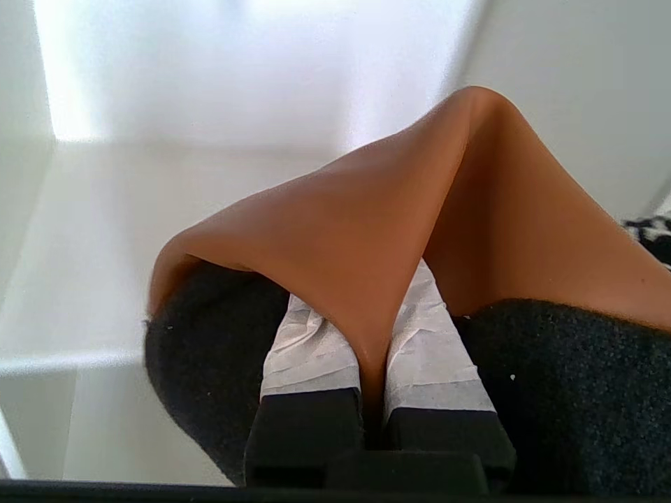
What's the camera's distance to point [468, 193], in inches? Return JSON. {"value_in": 5.9}
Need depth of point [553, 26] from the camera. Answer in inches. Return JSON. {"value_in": 29.4}
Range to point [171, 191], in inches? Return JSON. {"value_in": 30.1}
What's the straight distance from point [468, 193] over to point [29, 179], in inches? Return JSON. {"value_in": 22.8}
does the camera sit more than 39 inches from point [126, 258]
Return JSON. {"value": false}
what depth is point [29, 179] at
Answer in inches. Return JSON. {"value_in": 21.3}
